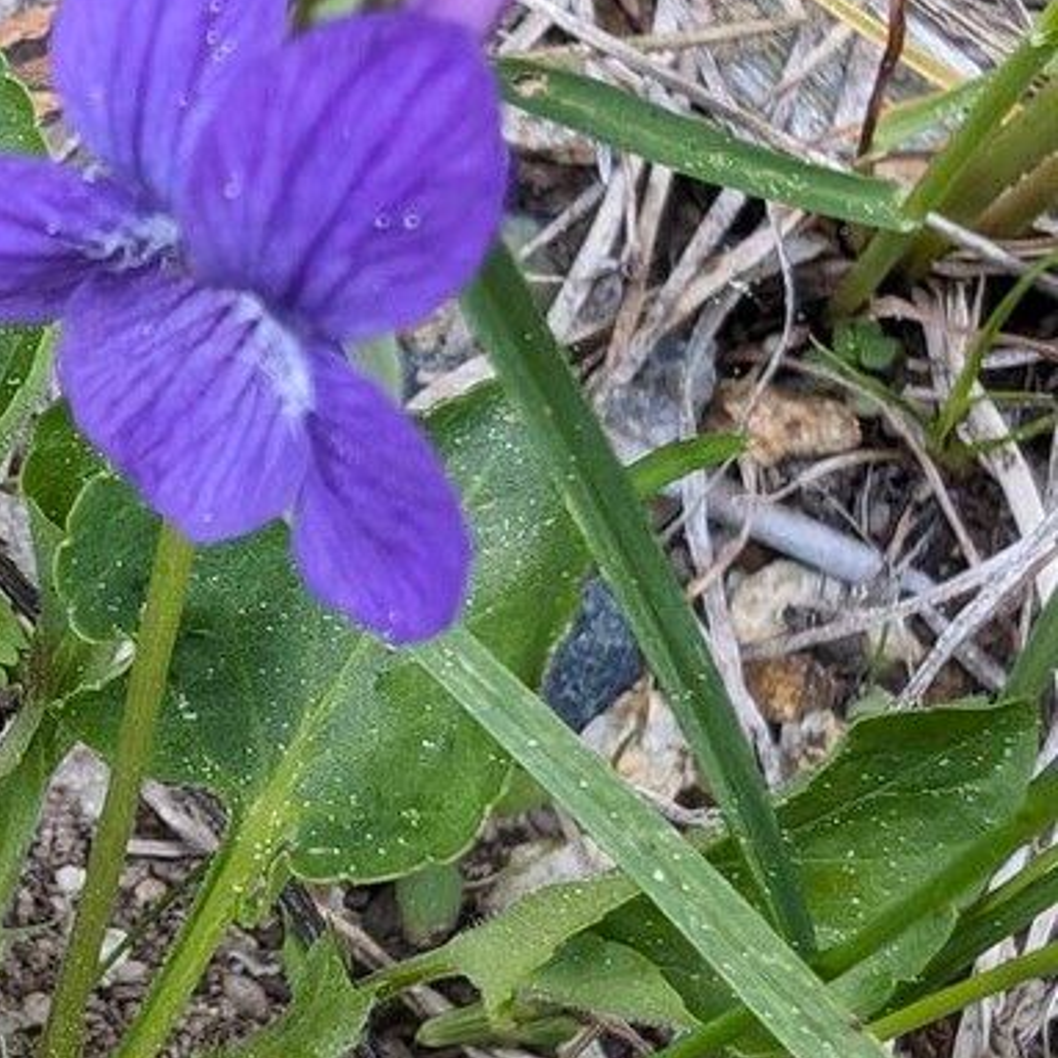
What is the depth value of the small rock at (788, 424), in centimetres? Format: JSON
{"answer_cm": 17.4}
